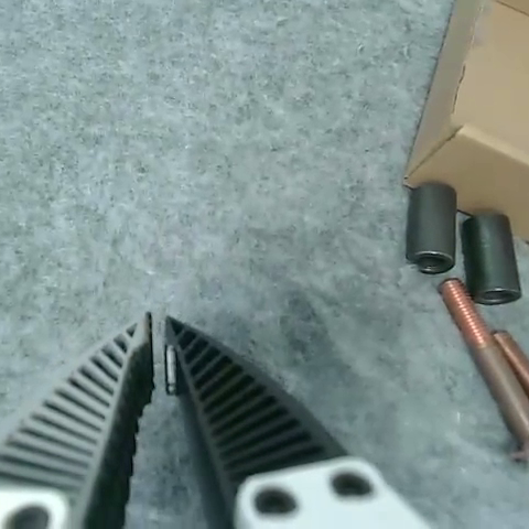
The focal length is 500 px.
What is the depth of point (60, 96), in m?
0.215
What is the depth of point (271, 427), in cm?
9.1
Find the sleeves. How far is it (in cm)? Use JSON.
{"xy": [492, 259], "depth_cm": 19.3}
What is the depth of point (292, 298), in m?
0.193
